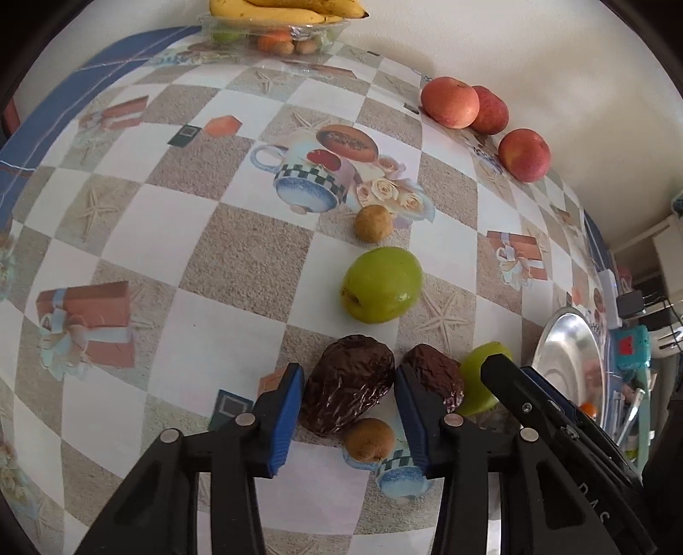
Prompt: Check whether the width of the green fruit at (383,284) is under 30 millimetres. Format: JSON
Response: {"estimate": false}

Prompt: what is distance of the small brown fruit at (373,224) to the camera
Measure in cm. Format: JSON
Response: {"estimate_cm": 15.0}

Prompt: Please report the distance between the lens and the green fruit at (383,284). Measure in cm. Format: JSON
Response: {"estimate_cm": 12.3}

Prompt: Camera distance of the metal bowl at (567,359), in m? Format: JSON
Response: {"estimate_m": 0.214}

